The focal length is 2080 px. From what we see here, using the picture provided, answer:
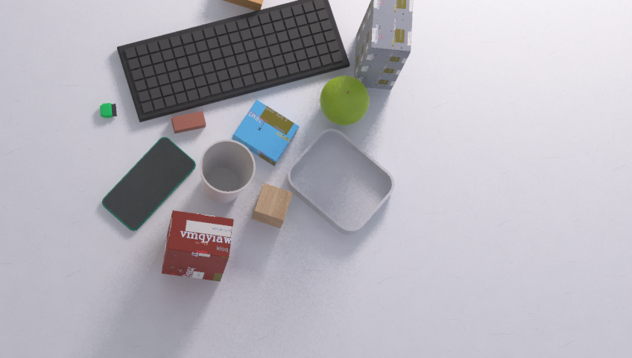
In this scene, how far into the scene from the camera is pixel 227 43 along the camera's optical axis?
339.1cm

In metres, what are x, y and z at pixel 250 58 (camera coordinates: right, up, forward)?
(-0.107, 0.196, 3.389)

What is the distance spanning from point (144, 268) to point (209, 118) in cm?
27.1

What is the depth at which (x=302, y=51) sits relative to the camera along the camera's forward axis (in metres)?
3.404

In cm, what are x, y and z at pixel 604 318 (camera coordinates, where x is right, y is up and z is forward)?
(46.5, -22.4, 336.2)

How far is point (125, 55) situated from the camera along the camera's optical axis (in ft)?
11.044

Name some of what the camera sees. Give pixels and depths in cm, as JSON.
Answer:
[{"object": "tray", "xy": [340, 181], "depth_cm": 336.5}]

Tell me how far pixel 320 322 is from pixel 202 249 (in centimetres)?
26.7

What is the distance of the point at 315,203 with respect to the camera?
3.327 metres

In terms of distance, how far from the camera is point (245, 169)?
3.295 metres

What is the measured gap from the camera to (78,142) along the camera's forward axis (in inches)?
131.14

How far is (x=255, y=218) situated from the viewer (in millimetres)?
3322

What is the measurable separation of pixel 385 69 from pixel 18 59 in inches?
23.30

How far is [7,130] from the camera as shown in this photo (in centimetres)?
332.1

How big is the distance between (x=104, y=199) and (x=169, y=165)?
11.8cm
